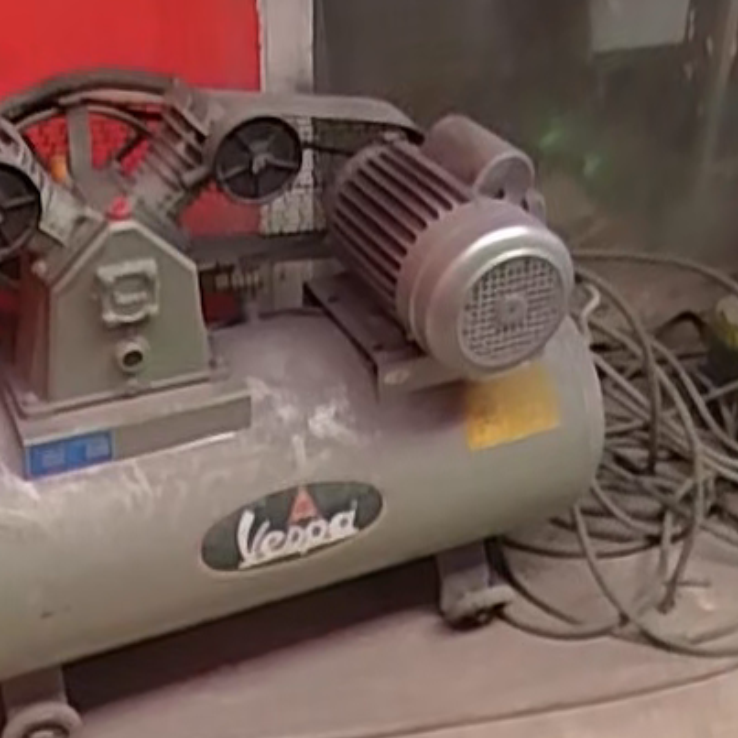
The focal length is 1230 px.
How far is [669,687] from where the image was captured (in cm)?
166.7

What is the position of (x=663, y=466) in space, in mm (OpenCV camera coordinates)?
(463, 152, 1975)

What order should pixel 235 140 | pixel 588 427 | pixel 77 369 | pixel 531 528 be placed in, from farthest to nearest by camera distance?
pixel 531 528, pixel 588 427, pixel 77 369, pixel 235 140

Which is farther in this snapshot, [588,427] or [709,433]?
[709,433]

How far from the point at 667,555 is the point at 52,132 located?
1.088m

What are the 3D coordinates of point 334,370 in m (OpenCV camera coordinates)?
(-0.042, 0.002, 1.474)

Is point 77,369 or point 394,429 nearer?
point 77,369

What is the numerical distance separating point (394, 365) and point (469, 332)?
6.08 inches

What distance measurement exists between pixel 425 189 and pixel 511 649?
25.38 inches

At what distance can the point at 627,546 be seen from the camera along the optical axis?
1883 millimetres

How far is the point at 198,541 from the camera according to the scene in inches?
54.36

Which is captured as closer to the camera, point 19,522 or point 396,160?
point 19,522

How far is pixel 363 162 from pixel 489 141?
0.184 meters

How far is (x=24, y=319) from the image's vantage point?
128.6 cm

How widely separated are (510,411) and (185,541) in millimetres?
422

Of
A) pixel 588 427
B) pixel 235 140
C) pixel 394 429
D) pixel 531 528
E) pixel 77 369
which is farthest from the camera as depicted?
pixel 531 528

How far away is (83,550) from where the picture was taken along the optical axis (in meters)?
1.321

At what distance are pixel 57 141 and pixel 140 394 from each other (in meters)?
0.304

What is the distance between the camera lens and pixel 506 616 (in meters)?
1.706

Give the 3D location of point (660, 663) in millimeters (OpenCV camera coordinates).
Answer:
(390, 395, 1698)

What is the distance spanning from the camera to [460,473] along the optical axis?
1.506 m

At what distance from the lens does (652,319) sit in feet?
7.543

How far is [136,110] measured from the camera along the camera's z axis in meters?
1.362
